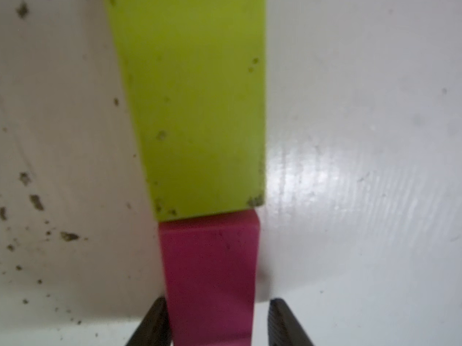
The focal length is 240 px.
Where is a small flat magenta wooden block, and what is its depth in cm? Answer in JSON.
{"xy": [210, 276], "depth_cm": 7.2}
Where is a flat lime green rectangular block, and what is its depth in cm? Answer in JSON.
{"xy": [190, 87], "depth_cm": 5.0}
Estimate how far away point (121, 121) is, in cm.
6.5
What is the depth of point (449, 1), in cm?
6.1
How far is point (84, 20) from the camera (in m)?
0.055
